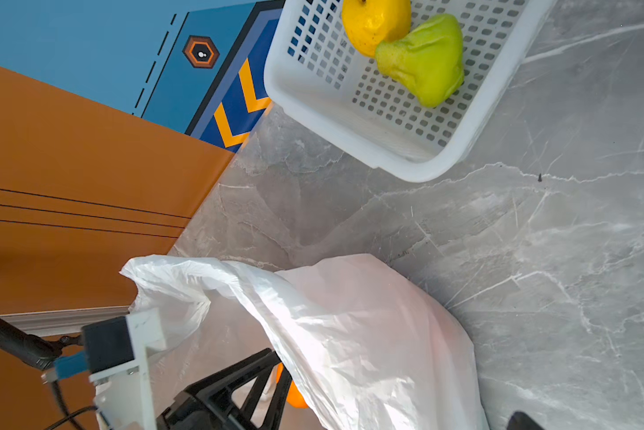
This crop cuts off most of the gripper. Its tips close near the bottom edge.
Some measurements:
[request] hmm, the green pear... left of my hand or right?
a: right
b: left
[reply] a: right
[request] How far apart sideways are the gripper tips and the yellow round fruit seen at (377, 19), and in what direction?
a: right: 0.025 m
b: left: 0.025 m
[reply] a: right: 0.025 m
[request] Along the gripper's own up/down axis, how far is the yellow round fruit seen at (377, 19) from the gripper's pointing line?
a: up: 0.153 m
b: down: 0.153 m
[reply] a: up: 0.153 m
